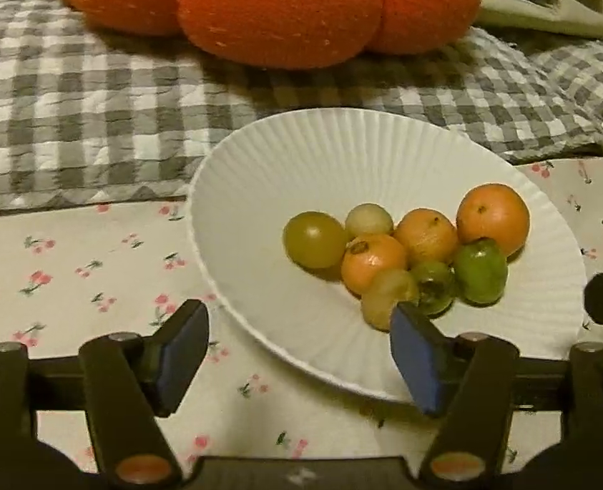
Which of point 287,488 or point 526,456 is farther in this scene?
point 526,456

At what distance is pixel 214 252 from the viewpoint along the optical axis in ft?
0.760

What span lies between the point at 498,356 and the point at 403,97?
0.973ft

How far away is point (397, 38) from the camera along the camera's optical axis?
0.331 metres

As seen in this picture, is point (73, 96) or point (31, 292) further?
point (73, 96)

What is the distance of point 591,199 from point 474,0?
0.172m

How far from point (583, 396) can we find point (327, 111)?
280mm

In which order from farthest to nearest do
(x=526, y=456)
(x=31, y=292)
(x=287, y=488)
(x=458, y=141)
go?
(x=458, y=141)
(x=31, y=292)
(x=526, y=456)
(x=287, y=488)

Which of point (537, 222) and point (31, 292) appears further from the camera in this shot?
point (537, 222)

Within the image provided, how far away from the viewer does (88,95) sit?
0.972ft

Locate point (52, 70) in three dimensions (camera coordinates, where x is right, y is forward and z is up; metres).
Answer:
(-0.158, 0.298, 0.107)

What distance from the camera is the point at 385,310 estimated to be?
0.233 m

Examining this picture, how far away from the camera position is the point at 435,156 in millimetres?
325

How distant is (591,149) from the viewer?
15.02 inches

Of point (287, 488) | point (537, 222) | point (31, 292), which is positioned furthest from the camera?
point (537, 222)

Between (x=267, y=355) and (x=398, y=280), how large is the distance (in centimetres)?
6.8

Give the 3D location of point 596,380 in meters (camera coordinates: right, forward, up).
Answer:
(0.048, 0.075, -0.023)

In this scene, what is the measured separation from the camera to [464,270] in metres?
0.250

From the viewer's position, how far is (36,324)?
0.237 meters

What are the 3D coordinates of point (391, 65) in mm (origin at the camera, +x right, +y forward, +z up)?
(67, 374, 131)

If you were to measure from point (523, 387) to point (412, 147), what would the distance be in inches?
10.17

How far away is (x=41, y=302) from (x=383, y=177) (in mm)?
208

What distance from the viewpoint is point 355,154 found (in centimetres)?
32.3
